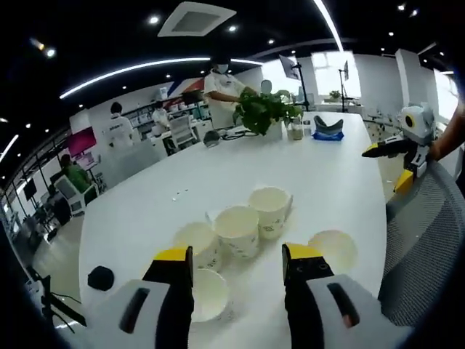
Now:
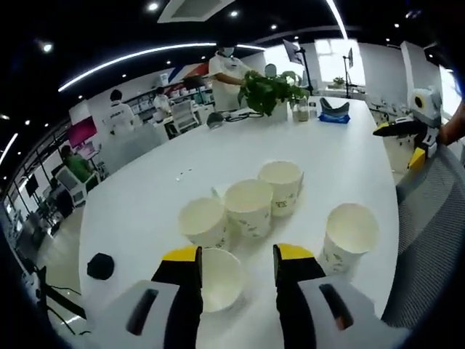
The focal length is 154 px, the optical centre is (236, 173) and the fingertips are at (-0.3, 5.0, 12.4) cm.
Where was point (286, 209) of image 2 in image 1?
[274, 233]
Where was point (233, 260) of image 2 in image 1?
[220, 279]
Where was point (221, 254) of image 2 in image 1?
[209, 274]
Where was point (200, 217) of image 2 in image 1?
[193, 240]
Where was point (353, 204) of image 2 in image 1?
[335, 231]
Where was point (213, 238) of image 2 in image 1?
[205, 259]
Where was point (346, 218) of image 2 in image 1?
[326, 244]
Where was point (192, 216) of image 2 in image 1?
[186, 238]
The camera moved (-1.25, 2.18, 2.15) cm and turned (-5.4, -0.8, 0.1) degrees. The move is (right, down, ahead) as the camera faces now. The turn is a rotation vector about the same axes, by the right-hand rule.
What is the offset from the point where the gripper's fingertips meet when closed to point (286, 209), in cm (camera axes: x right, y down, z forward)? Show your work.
Match in image 1: (274, 233)
Lens distortion: small
With the camera's turn undone = (274, 233) rotated by (5.4, 0.8, -0.1) degrees = (275, 217)
Parallax in x = 275 − 286 = -11 px
Pixels from centre = 275 − 236 = 39 px
Depth = (focal length × move right − pixels from centre × move ahead) ÷ parallax = (154 × (-1.25) − 39 × 2.15) ÷ (-11) = (-192.5 − 83.85) ÷ (-11) = -276.35 ÷ (-11) = 25.1 cm
Right of the camera ≈ 8.7 cm
Down from the camera ≈ 6.2 cm
From the fingertips = (right, down, depth) − fingertips = (8.7, 6.2, 25.1) − (-0.3, 5.0, 12.4) = (9.0, 1.2, 12.7) cm
Between the fingers? no
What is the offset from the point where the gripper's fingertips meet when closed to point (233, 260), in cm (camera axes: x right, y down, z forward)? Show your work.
Match in image 1: (220, 279)
Lens distortion: too large to triangulate
Depth by eye ≈ 13.9 cm
Right of the camera ≈ -0.3 cm
Down from the camera ≈ 8.8 cm
From the fingertips = (right, down, depth) − fingertips = (-0.3, 8.8, 13.9) − (-0.3, 5.0, 12.4) = (0.0, 3.8, 1.5) cm
Between the fingers? no
